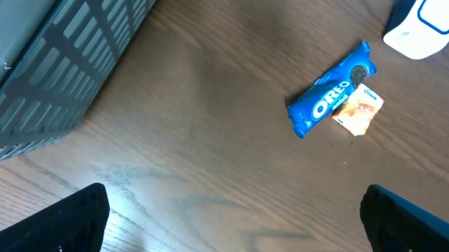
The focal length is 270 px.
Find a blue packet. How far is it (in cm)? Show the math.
Position in the image: (332, 88)
Edges: (321, 76), (343, 101)
Span in the image = sqrt((343 - 321)^2 + (101 - 76)^2) = 33 px
Real span: about 5.5 cm
Distance = focal length * real span / span in the image = 270 * 5.5 / 33 = 45.0 cm
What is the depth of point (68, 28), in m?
0.173
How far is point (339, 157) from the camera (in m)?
0.440
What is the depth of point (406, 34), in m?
0.445
